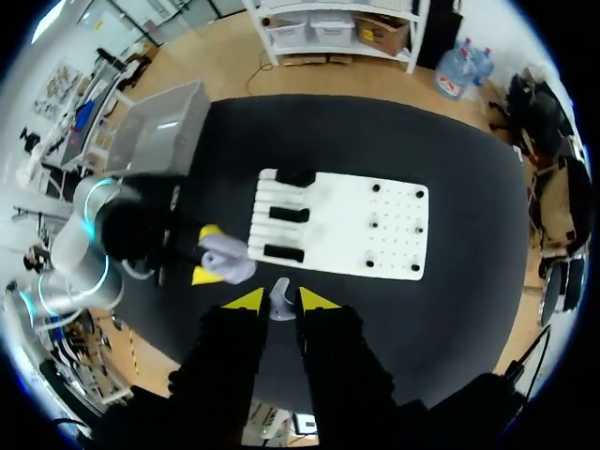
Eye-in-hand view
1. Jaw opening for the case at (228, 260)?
2 inches
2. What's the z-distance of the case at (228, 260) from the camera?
7 inches
